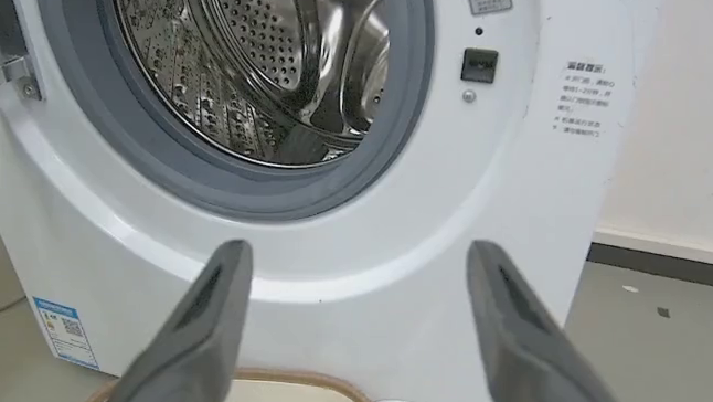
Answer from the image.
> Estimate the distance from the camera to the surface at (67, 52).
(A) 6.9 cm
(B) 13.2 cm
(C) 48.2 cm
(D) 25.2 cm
C
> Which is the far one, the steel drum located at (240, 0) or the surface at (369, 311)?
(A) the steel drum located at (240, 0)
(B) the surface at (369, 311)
A
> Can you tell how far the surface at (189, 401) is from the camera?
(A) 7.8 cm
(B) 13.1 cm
A
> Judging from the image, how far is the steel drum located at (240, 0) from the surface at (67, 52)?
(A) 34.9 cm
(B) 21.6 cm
A
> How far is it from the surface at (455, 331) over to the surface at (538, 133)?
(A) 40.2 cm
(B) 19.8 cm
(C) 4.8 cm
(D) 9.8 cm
B
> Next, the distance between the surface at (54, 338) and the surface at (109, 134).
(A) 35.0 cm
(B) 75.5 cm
A
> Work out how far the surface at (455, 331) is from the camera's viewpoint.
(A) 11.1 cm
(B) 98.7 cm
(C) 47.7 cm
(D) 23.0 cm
C
